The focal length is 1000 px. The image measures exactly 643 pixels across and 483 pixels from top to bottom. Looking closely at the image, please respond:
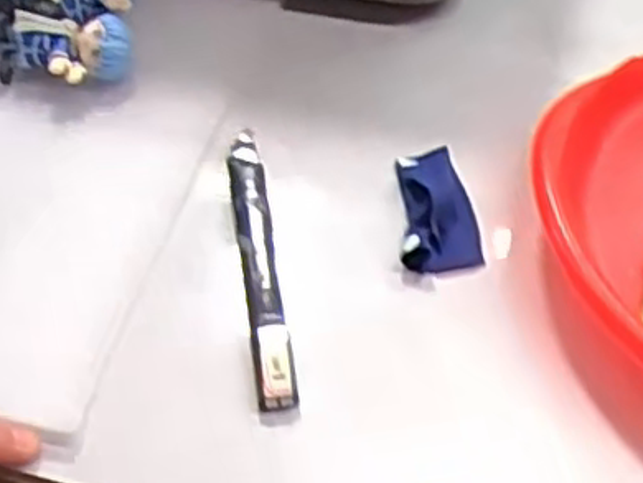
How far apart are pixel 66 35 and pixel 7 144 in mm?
56

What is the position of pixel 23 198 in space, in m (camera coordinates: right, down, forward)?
(-0.131, -0.019, 0.431)

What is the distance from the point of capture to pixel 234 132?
0.44 meters

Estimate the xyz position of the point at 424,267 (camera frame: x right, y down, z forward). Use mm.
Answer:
(41, 11, 401)

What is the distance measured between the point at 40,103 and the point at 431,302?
8.02 inches

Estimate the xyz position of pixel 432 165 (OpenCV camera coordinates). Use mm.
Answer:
(47, -32, 432)

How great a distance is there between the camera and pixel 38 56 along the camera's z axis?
457 mm

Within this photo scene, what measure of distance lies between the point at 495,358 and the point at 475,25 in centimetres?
18.9

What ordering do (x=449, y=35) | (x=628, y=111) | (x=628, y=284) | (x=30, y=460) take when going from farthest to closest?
(x=449, y=35) → (x=628, y=111) → (x=628, y=284) → (x=30, y=460)

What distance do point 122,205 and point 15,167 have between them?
56 millimetres

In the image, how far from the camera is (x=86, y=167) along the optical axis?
43.8 cm

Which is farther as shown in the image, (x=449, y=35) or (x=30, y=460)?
(x=449, y=35)

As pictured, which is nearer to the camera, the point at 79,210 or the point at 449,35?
the point at 79,210

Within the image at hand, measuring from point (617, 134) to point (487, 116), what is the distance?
66 mm

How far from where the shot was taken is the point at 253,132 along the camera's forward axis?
1.443 ft

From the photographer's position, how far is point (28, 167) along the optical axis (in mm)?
440

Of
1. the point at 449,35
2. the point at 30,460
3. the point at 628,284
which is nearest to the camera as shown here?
the point at 30,460

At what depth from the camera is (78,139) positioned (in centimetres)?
44.6

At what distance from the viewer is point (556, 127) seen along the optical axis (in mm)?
426

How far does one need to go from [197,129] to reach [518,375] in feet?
0.58

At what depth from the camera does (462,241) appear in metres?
0.41

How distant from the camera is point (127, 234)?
1.368 ft

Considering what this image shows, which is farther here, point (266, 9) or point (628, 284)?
point (266, 9)
